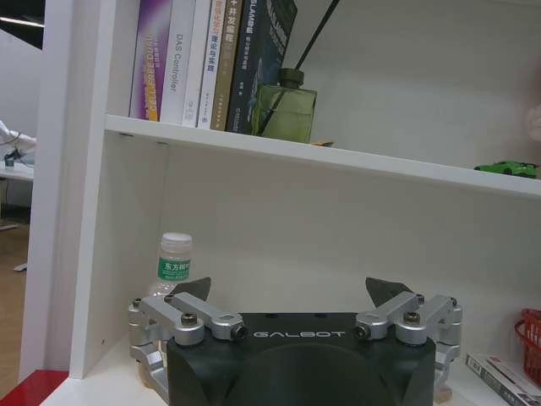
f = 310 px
From the viewpoint of this photo, the car @ [507, 167] is 0.384 m away.
The straight-line distance between the car @ [507, 167] and the surface at [374, 52] is 0.289 m.
The distance from the camera to the surface at [374, 52] is 0.534 m.
